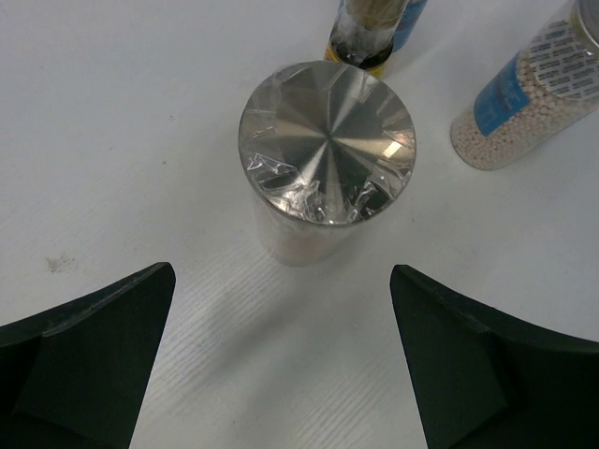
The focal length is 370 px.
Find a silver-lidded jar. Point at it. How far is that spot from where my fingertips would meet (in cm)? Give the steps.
Where the fingertips would meet: pixel (281, 272), depth ≈ 14.9 cm
Silver-lidded jar: pixel (328, 140), depth ≈ 13.5 cm
Forward = object depth − fingertip depth = 13.5 − 14.9 = -1.4 cm
Right of the fingertips ≈ 1.8 cm
Down from the fingertips ≈ -5.0 cm
Total distance = √(forward² + right² + down²) = √((-1.4)² + 1.8² + (-5.0)²) = 5.5 cm
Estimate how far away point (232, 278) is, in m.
0.271
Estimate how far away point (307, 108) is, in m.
0.136
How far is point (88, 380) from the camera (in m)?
0.090
